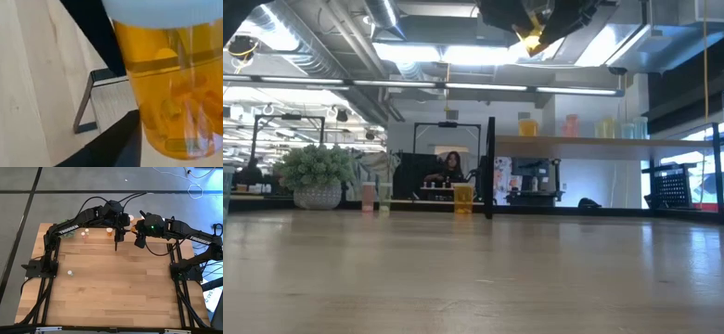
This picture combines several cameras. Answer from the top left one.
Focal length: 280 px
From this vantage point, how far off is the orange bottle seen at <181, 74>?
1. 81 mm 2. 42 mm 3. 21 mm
1
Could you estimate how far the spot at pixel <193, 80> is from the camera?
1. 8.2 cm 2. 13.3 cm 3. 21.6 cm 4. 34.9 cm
1
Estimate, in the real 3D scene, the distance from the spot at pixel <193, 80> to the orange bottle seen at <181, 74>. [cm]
0.4 cm.
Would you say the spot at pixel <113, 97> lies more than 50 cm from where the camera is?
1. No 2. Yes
1
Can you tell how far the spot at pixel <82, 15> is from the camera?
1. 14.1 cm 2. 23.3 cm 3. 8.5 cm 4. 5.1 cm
3
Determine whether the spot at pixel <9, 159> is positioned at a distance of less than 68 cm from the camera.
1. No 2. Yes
2
